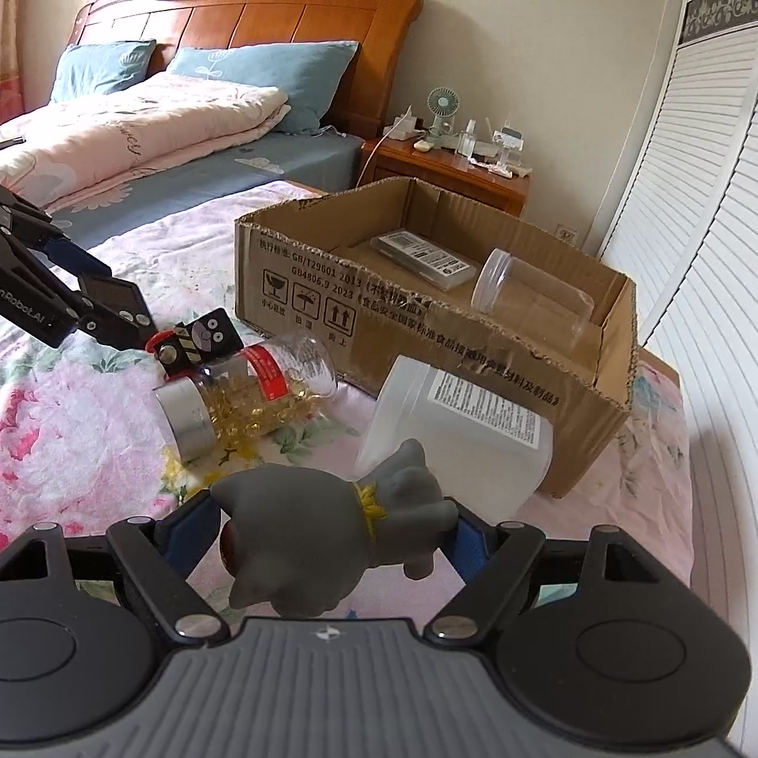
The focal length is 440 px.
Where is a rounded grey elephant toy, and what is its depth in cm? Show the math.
Position in the image: (325, 525)
Endpoints: (220, 553), (459, 510)
Size in the image = √((459 - 220)² + (553 - 510)²) = 243 px
True size ≈ 6.8 cm
Depth = focal length · true size / size in the image = 440 · 6.8 / 243 = 12.3 cm
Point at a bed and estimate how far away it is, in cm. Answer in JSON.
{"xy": [22, 420], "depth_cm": 21.6}
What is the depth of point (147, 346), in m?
0.217
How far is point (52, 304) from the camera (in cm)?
16.2
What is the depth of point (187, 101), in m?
0.932
